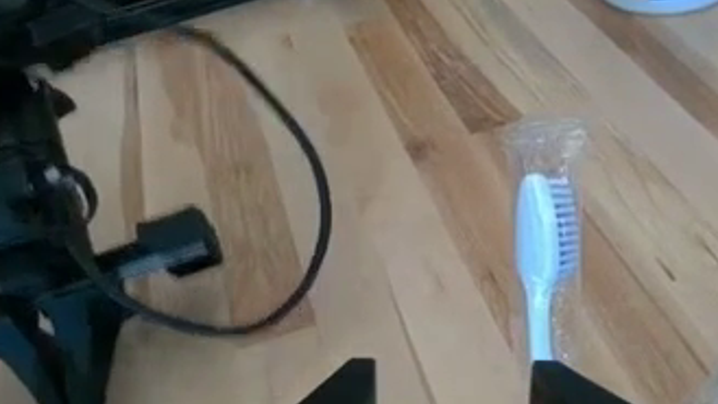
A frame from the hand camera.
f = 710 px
Operator: Depth estimate for the spot at pixel 9,291, please. Use inches. A rough figure will do.
Robot: That's 14 inches.
Operator: Which is at less depth: the spot at pixel 228,31 or the wrapped blue toothbrush located at 544,265?
Robot: The wrapped blue toothbrush located at 544,265 is closest.
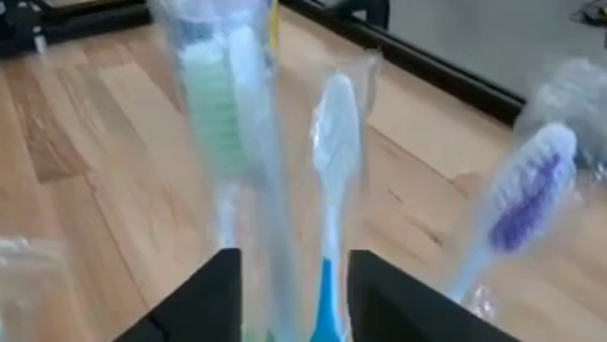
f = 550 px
Operator: Depth estimate for the spot at pixel 522,36, please. Use inches. A rough figure will do.
Robot: That's 120 inches.
Operator: Which is at less depth: the spot at pixel 513,176 or the spot at pixel 549,22?
Robot: The spot at pixel 513,176 is closest.
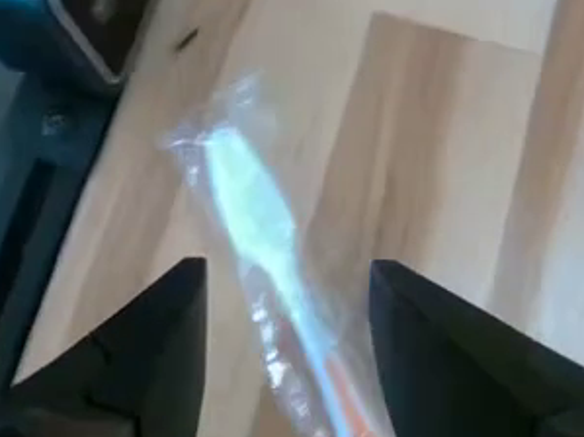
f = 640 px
Operator: Depth estimate for the spot at pixel 577,299, please. Use inches. A rough figure will do.
Robot: That's 6 inches.
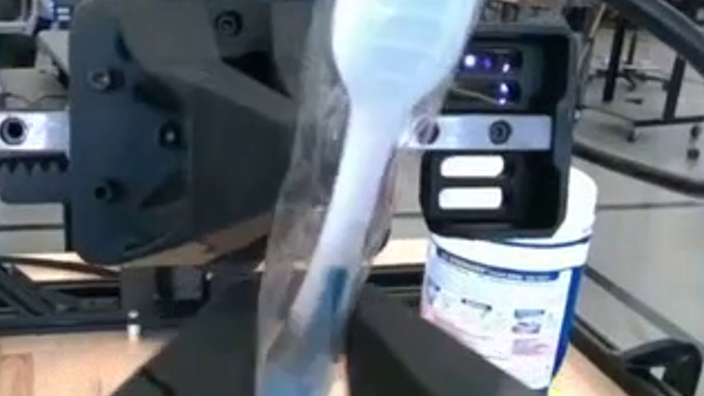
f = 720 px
Operator: Depth estimate for the spot at pixel 604,345, please. Use inches. A rough figure will do.
Robot: That's 28 inches.
